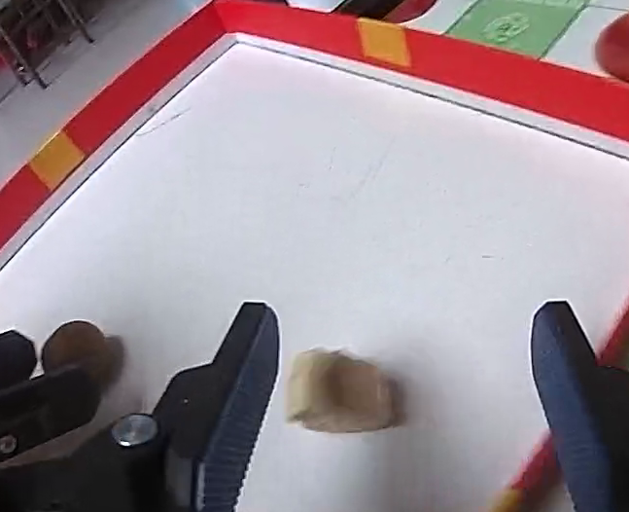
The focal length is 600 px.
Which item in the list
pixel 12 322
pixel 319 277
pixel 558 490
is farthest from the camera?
pixel 12 322

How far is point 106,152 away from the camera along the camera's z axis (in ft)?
0.968

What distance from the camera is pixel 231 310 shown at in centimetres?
20.2

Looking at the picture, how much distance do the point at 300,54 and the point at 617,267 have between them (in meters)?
0.185

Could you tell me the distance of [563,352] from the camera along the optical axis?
0.327 ft

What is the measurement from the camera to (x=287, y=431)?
16.6 centimetres

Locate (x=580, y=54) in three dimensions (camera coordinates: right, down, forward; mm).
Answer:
(109, -81, 218)

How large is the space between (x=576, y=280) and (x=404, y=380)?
55 mm

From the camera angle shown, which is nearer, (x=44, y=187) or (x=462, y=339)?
(x=462, y=339)

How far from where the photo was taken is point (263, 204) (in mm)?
227

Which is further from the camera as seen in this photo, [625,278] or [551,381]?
[625,278]

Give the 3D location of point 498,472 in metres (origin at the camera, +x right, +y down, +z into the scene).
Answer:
(0.043, 0.055, 0.136)

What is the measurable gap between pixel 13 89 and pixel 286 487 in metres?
3.573

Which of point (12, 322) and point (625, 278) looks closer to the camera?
point (625, 278)

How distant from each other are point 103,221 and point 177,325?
85 mm

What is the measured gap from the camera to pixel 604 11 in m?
0.228

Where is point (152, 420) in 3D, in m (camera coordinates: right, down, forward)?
(-0.024, 0.025, 0.084)

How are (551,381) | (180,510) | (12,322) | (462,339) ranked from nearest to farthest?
(180,510) < (551,381) < (462,339) < (12,322)

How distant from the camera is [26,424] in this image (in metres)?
0.146

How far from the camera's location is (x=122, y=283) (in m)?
0.234

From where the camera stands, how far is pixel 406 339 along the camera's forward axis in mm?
169

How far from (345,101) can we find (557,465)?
169mm

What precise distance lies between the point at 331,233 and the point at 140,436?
13.2 cm
